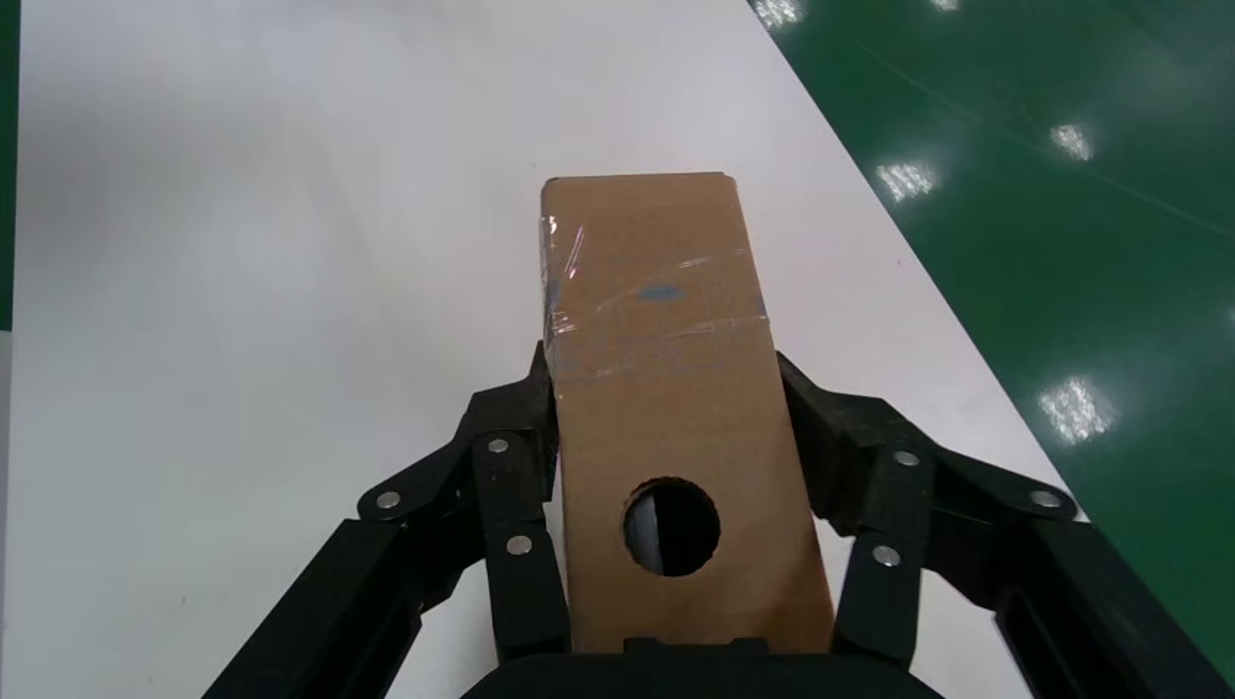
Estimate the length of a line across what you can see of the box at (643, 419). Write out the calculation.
Actual span ≈ 4.8 cm
Endpoints: (559, 427), (785, 406)
Span in the image = sqrt((785 - 559)^2 + (427 - 406)^2) = 227 px
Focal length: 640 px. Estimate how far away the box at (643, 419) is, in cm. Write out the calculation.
Distance = focal length * actual span / span in the image = 640 * 4.8 / 227 = 13.5 cm
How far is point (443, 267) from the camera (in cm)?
38.8
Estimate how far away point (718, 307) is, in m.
0.15
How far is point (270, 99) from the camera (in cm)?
42.7
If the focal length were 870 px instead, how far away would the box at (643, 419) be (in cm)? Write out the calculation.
Distance = focal length * actual span / span in the image = 870 * 4.8 / 227 = 18.4 cm
